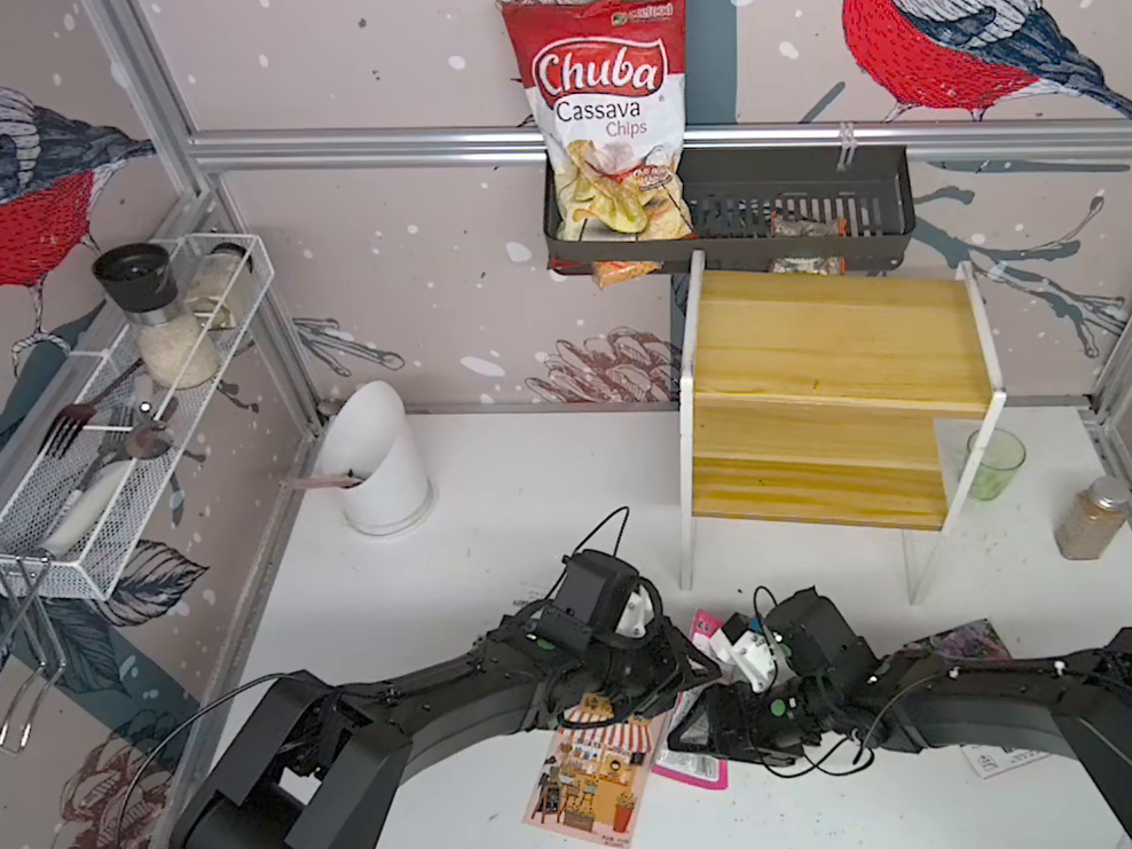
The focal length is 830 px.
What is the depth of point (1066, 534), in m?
1.057
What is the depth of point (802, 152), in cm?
95.8
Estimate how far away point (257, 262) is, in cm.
93.7
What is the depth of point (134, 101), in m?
0.886
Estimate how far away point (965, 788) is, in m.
0.875
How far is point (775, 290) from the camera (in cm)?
90.4
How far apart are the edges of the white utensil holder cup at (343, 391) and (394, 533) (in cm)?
19.1
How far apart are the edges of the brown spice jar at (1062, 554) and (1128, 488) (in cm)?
11.8
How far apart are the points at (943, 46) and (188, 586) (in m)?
1.057
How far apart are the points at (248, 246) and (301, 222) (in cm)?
17.0
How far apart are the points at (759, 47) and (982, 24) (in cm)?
23.7
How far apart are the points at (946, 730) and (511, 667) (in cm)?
33.6
